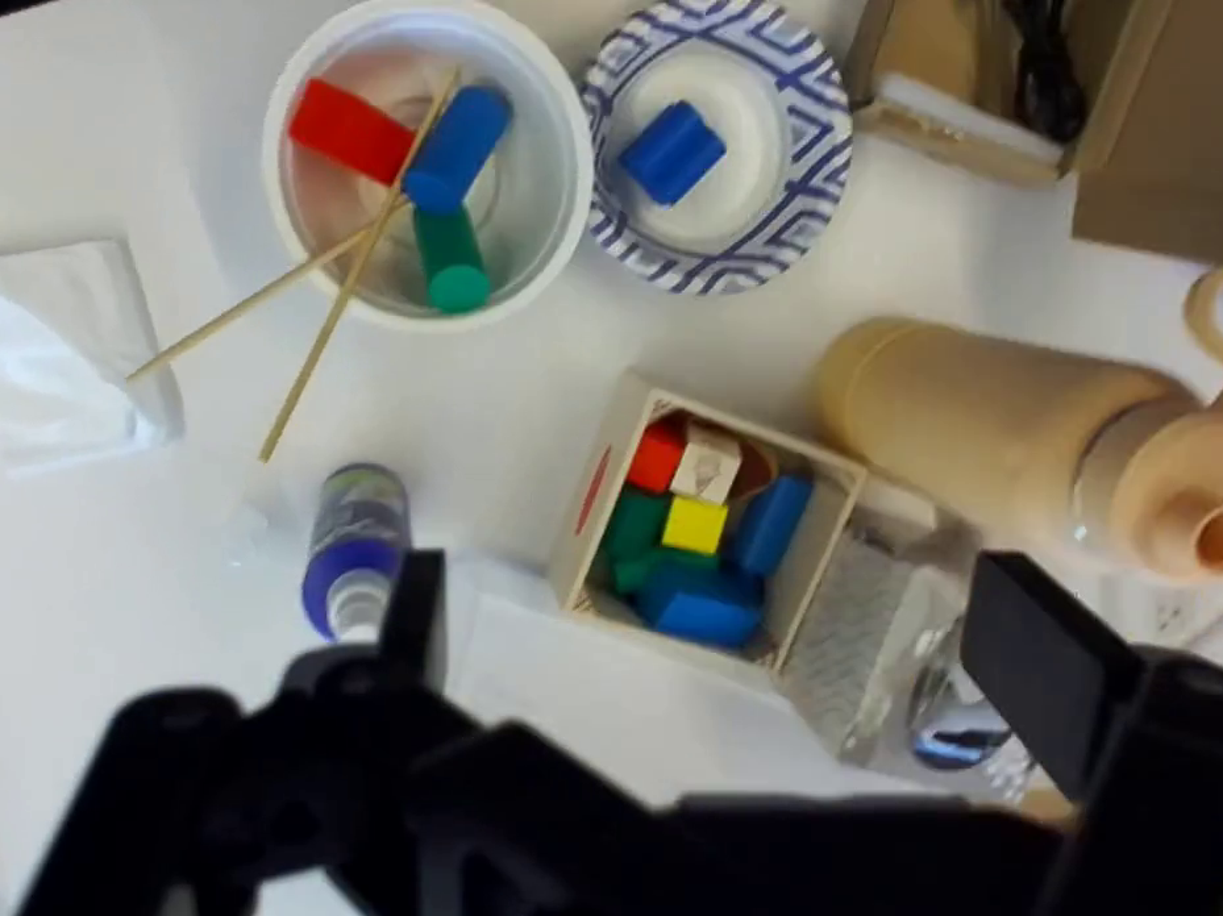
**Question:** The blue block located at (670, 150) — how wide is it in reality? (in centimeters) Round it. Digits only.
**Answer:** 5

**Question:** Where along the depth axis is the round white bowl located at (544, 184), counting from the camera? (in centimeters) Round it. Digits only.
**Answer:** 49

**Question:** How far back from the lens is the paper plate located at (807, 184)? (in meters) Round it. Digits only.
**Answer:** 0.52

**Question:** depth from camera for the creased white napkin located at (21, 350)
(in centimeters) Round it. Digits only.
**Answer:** 48

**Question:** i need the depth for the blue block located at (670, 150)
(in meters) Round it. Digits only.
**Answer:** 0.50

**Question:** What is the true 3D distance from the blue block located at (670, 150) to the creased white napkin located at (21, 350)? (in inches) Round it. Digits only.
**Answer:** 14

